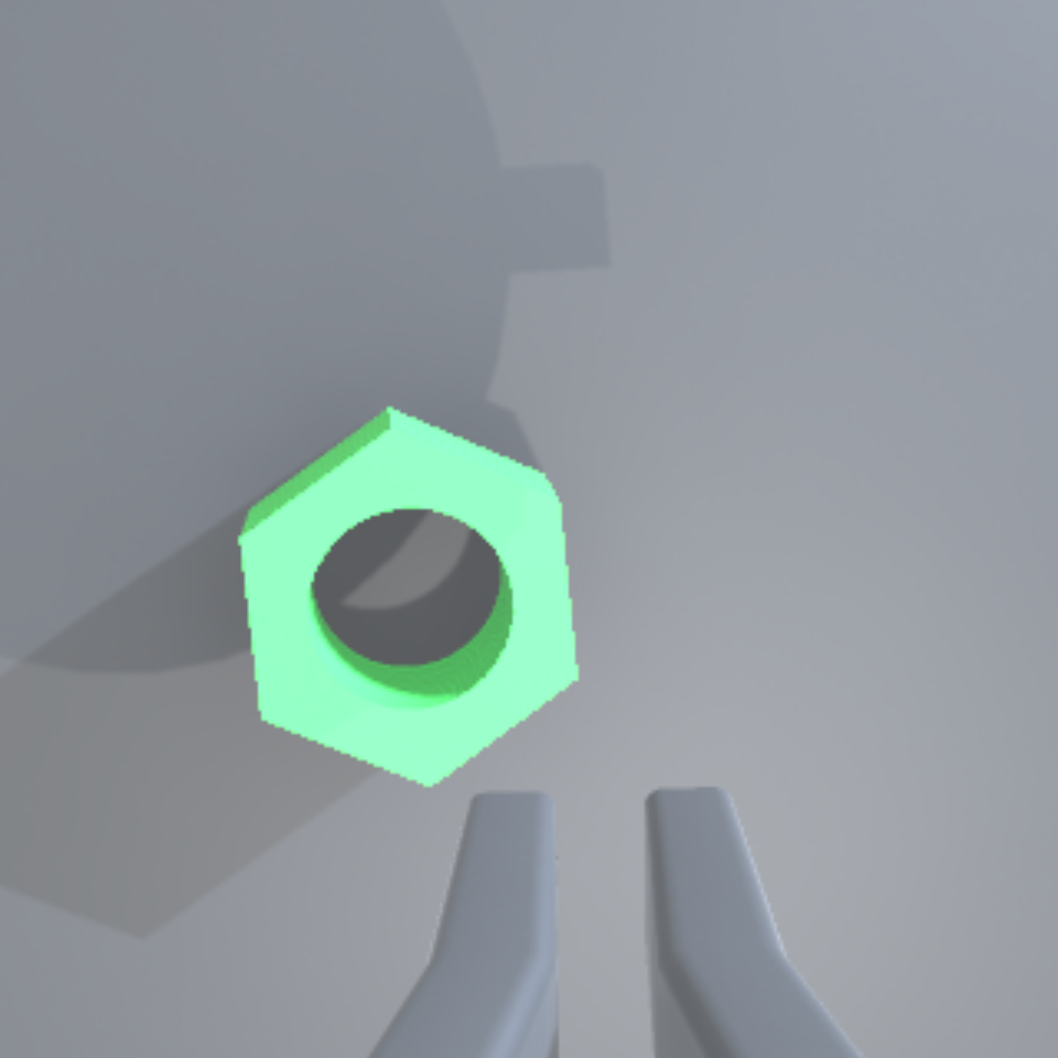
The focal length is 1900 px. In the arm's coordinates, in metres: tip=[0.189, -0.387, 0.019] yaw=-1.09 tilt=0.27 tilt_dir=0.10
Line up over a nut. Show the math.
Nut: at (441, 692)
Where the gripper would land: (533, 677)
Offset right in the picture ≈ -0.009 m
Offset up in the picture ≈ -0.002 m
Picture right, in the arm's axes = (cos(yaw), sin(yaw)) = (cos(-1.09), sin(-1.09)) = (0.462, -0.887)
Picture up, in the arm's axes = (-sin(yaw), cos(yaw)) = (0.887, 0.462)
Move = offset right × picture right + offset up × picture up = -0.009 × (0.462, -0.887) + (-0.002) × (0.887, 0.462) = (-0.006, 0.007) m
Target = tip + move = (0.189, -0.387) + (-0.006, 0.007) = (0.183, -0.380) m
Length of the move = √((-0.006)² + 0.007²) = 0.009 m
Lined up already (within 0.02 m)? 0.009 < 0.02, so yes
